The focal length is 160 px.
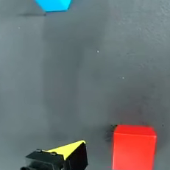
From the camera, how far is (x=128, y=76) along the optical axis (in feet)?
0.424

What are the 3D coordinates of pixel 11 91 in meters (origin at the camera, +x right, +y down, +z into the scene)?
(-0.090, 0.007, 0.171)

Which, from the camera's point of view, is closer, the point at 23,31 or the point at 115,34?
the point at 115,34

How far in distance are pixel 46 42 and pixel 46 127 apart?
0.084m

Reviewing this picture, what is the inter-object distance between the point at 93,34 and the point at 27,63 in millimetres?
79

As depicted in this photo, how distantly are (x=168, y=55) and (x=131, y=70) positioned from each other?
0.036m

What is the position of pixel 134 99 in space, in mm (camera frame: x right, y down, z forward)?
(42, 13, 127)

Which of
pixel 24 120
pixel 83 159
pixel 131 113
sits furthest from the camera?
pixel 24 120

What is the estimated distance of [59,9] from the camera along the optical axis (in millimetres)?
152

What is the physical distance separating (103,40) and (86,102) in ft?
0.192

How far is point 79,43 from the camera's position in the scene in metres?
0.146

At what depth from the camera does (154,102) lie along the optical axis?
0.397ft

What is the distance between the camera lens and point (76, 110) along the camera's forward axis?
0.143 metres

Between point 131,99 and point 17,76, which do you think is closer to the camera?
point 131,99

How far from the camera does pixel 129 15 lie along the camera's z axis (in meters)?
0.132

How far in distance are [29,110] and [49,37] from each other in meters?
0.078

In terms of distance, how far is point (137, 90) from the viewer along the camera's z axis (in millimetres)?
126

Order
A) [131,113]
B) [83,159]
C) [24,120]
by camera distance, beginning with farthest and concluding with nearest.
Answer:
[24,120], [131,113], [83,159]

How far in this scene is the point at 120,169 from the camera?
0.326 ft

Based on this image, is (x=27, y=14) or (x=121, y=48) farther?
(x=27, y=14)

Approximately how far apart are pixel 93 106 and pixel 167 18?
0.107 meters

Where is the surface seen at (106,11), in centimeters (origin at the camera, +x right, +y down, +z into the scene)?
(1.6, -7.2, 14.0)

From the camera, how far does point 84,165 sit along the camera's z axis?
0.345 ft
